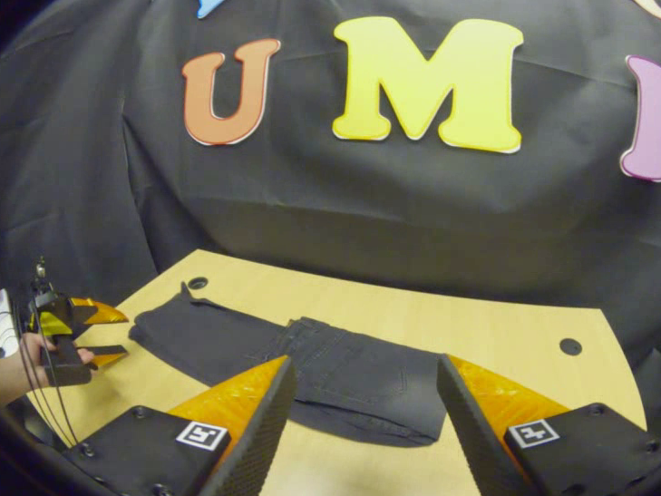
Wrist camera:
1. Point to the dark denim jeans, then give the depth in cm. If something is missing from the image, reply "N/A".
[344, 369], 41.5 centimeters
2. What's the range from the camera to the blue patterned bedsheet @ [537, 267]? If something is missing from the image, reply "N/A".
N/A
